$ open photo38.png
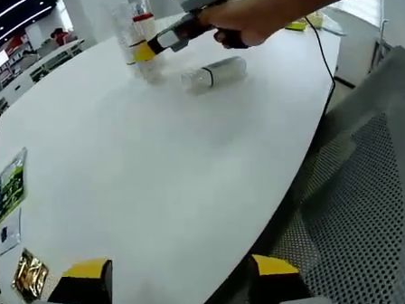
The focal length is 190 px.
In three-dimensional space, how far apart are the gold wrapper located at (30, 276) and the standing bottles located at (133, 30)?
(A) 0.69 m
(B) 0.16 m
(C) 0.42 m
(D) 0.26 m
C

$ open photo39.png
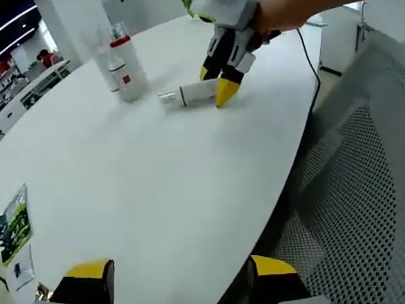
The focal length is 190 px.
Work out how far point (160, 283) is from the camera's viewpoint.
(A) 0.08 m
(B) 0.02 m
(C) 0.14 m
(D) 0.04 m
C

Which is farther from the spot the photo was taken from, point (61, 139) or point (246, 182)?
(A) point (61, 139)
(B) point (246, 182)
A

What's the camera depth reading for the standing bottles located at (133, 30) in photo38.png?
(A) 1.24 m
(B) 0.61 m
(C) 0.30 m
C

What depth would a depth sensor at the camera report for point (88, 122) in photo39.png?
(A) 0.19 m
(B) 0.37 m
B

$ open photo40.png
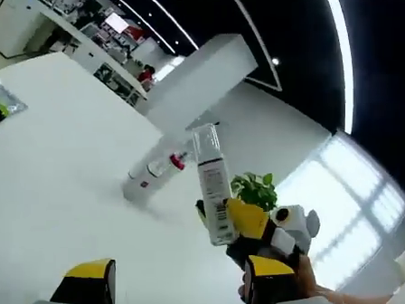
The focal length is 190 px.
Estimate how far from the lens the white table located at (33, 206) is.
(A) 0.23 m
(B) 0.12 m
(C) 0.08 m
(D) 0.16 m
D

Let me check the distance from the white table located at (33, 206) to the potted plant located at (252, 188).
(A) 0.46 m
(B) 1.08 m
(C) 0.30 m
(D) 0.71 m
B

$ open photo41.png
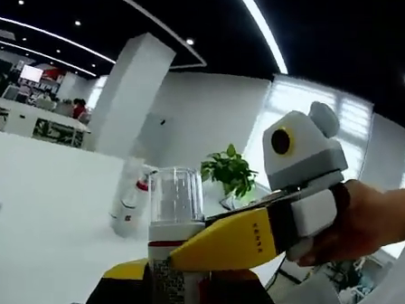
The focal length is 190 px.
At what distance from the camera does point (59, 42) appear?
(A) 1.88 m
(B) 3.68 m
B

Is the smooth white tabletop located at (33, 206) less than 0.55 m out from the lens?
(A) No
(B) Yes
B

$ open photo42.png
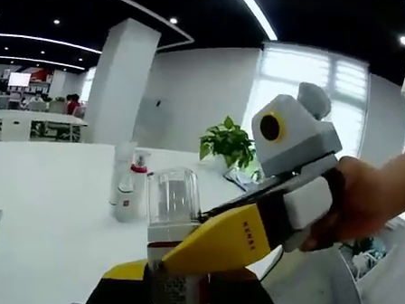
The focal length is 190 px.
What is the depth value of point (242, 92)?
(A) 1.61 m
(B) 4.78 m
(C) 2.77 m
C

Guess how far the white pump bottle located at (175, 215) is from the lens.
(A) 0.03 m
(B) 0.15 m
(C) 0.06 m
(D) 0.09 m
D

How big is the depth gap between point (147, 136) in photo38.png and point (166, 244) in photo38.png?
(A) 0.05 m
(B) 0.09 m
B

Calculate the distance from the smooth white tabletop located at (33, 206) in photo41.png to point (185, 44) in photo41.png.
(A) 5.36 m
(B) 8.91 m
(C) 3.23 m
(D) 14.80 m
C

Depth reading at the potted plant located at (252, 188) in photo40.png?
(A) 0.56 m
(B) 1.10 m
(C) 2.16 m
B

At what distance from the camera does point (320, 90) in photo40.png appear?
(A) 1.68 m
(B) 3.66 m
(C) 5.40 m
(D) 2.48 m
D

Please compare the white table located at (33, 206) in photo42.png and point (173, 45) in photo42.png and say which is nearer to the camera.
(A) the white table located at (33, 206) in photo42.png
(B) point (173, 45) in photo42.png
A

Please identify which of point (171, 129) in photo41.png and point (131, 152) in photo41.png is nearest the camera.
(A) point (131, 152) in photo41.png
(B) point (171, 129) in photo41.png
A

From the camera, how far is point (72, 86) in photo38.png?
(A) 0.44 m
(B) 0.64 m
A

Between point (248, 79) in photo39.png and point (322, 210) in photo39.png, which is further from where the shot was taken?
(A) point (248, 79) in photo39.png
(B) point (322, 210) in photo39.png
A

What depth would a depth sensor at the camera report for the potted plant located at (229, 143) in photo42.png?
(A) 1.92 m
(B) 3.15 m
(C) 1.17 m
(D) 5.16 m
C

